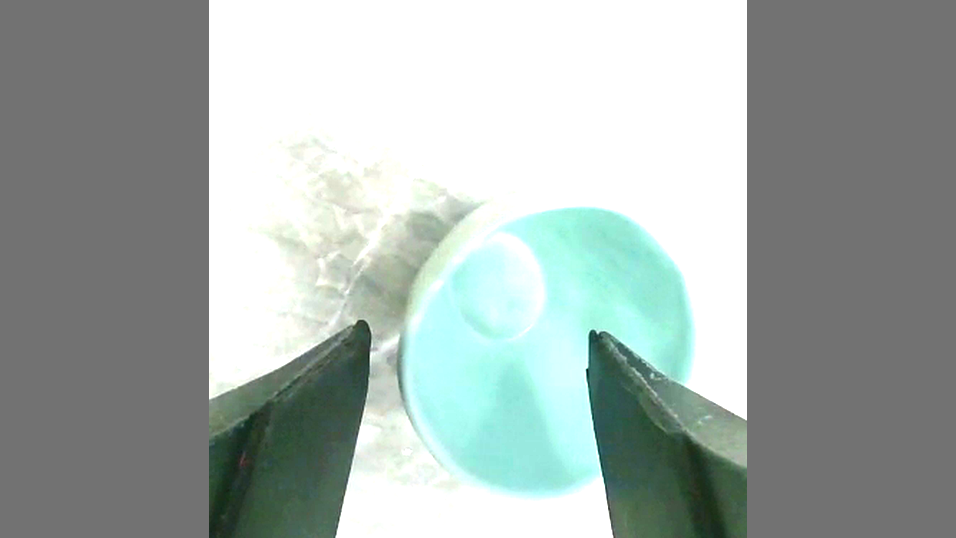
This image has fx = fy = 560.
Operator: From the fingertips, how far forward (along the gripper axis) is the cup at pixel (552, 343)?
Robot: Approx. 3.2 cm.
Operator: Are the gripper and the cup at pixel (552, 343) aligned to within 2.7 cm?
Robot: No.
